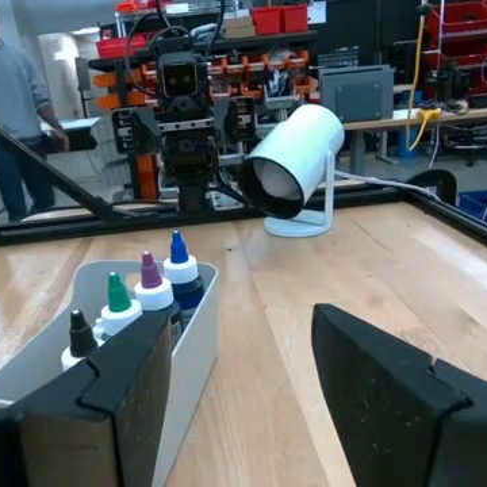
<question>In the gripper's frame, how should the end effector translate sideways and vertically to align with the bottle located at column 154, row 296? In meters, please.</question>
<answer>The gripper should go 0.042 m left and 0.078 m down.</answer>
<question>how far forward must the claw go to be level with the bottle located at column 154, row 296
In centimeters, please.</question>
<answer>16.4 cm.</answer>
